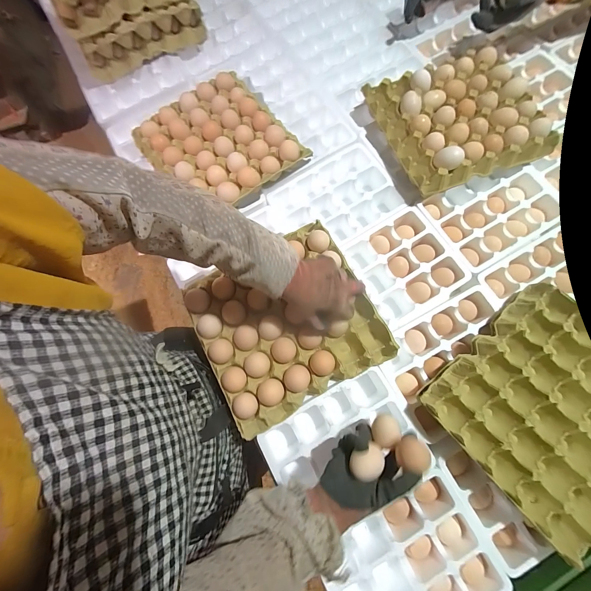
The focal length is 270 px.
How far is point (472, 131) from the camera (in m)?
0.534
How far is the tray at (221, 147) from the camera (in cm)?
58.3
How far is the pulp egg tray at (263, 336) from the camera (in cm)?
47.7
